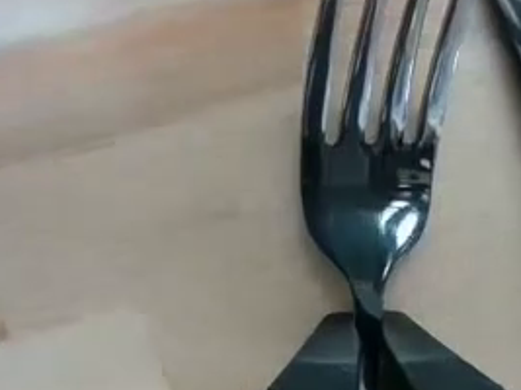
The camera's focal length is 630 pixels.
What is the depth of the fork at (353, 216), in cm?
9.7
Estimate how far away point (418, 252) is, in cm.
10.3
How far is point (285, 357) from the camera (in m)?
0.108
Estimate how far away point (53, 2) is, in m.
0.084
